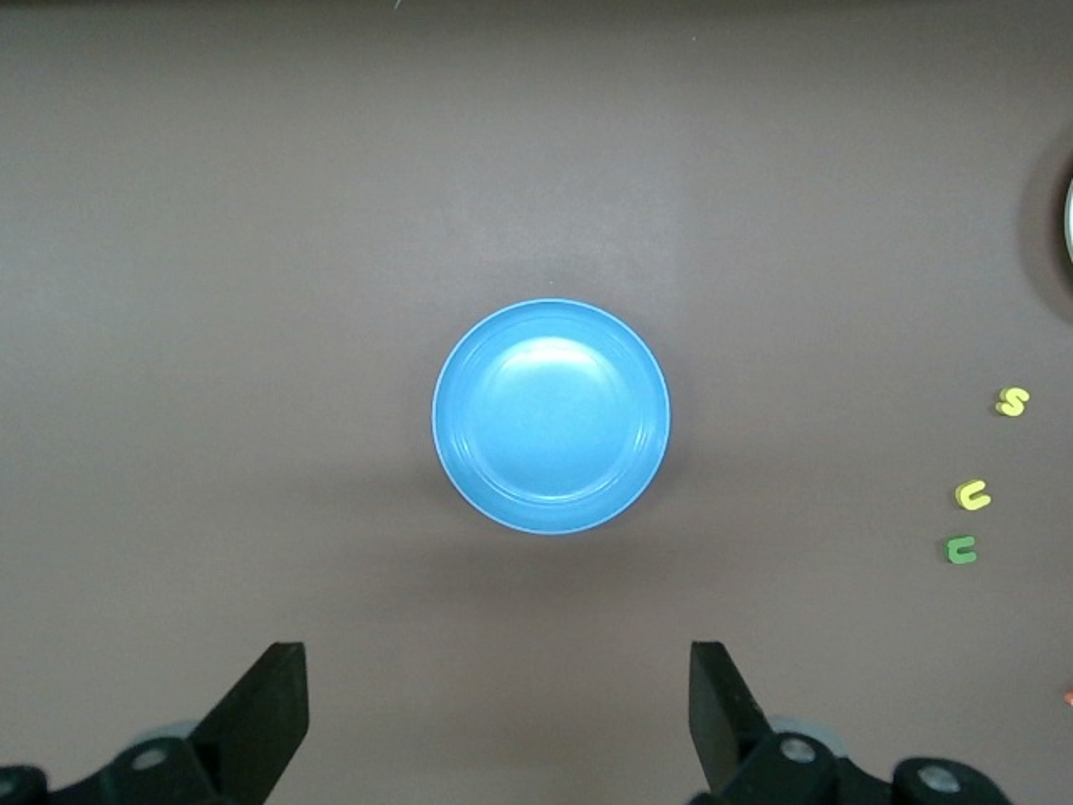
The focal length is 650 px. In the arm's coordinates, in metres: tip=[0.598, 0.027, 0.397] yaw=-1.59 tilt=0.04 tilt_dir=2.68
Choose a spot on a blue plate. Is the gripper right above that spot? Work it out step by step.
Blue plate: pixel (549, 403)
Going straight down, the gripper lands at: (538, 422)
Error right in the picture ≈ 0.009 m
Error up in the picture ≈ 0.016 m
Picture right, in the arm's axes = (cos(yaw), sin(yaw)) = (cos(-1.59), sin(-1.59)) = (-0.019, -1.000)
Picture up, in the arm's axes = (-sin(yaw), cos(yaw)) = (1.000, -0.019)
Move = error right × picture right + error up × picture up = 0.009 × (-0.019, -1.000) + 0.016 × (1.000, -0.019) = (0.016, -0.009) m
Target = tip + move = (0.598, 0.027) + (0.016, -0.009) = (0.614, 0.018) m
Distance to move = √(0.016² + (-0.009)²) = 0.018 m
Lined up (within 0.02 m)? 0.018 < 0.02, so yes
